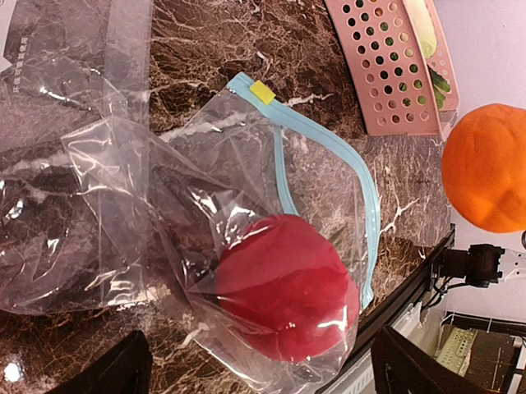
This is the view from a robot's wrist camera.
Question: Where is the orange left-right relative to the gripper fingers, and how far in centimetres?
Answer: Roughly 10.8 centimeters to the right.

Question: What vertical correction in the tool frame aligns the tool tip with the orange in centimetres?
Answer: 6.5 centimeters up in the tool frame.

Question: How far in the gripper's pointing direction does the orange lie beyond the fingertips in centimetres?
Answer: 4.2 centimeters forward.

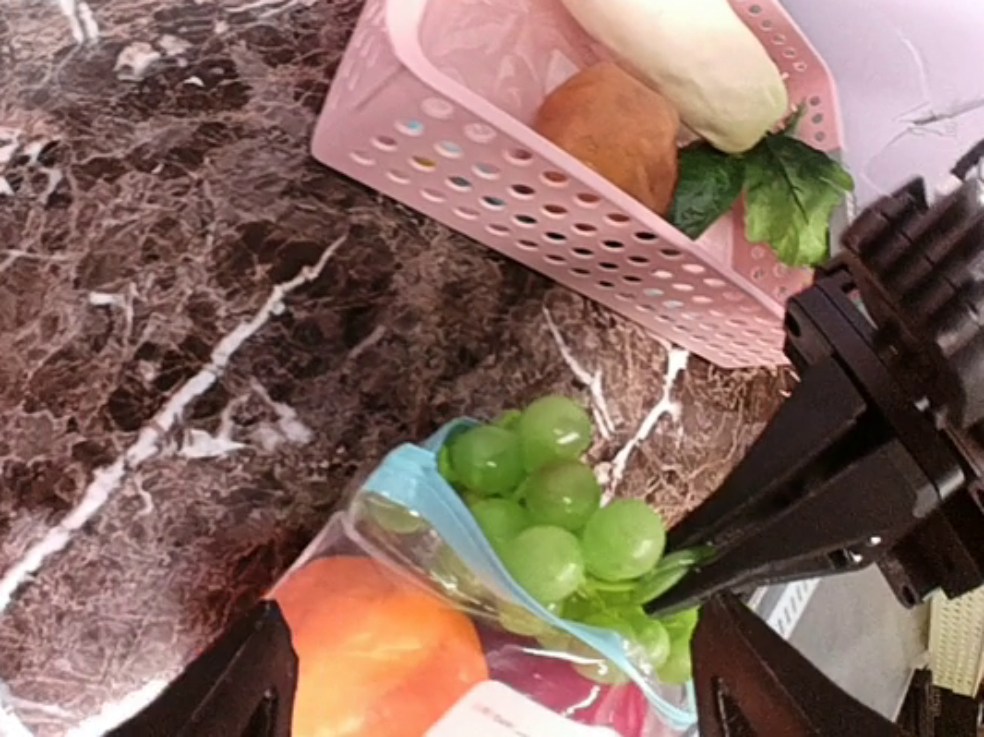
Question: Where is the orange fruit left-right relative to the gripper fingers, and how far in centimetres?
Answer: Roughly 2.4 centimeters to the left.

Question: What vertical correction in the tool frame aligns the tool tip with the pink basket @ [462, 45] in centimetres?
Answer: 8.0 centimeters up in the tool frame.

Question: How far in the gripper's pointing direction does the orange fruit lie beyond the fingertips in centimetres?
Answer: 2.5 centimeters forward.

